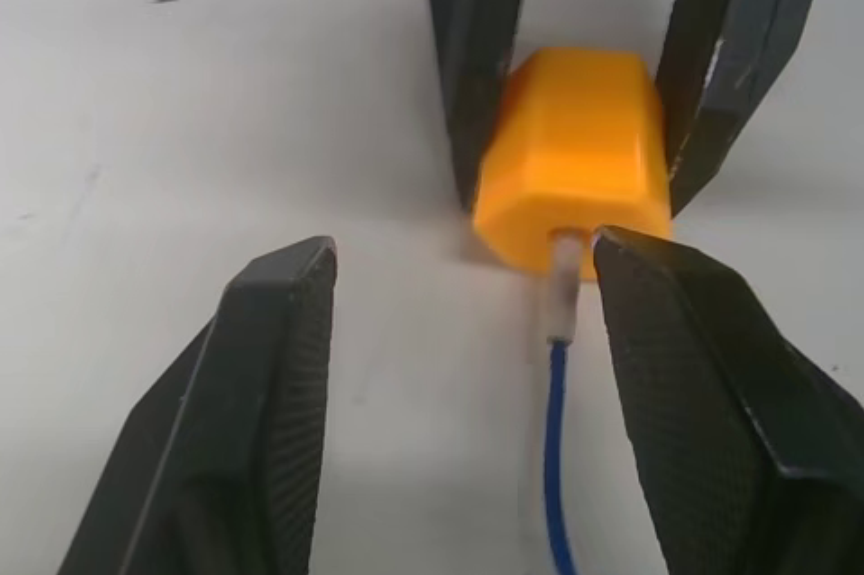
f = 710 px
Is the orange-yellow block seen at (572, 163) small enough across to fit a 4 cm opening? Yes
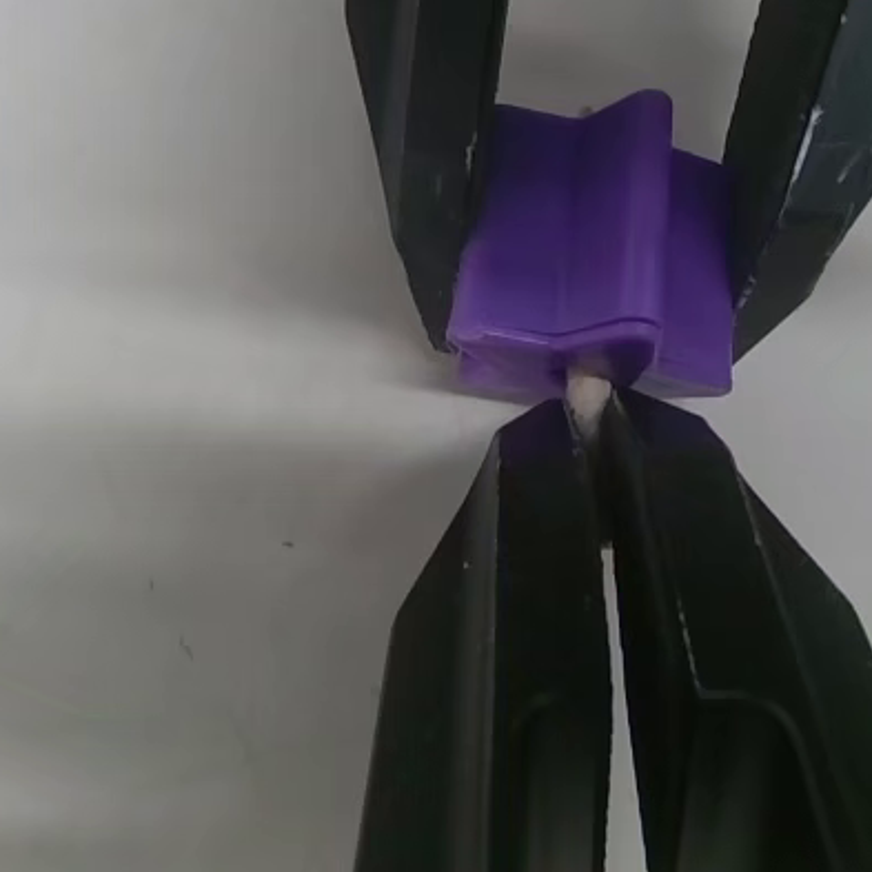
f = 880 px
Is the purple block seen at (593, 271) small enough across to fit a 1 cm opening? No
